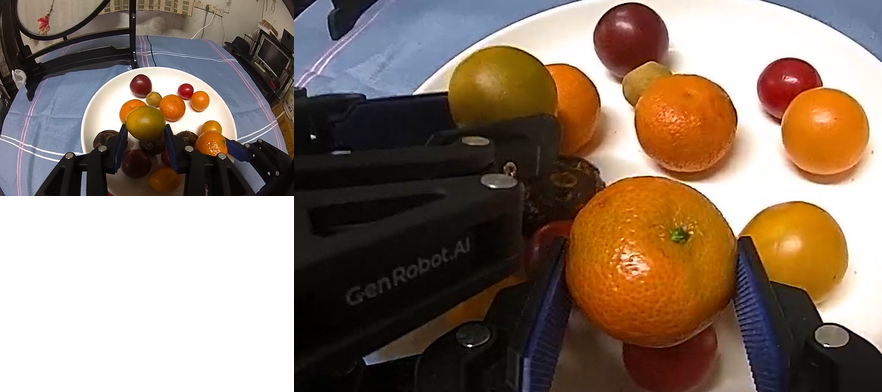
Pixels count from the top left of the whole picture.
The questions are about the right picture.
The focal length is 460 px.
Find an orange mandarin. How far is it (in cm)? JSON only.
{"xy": [652, 263], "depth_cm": 9.7}
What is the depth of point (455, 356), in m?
0.067
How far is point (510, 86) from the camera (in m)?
0.145
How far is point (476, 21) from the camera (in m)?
0.346
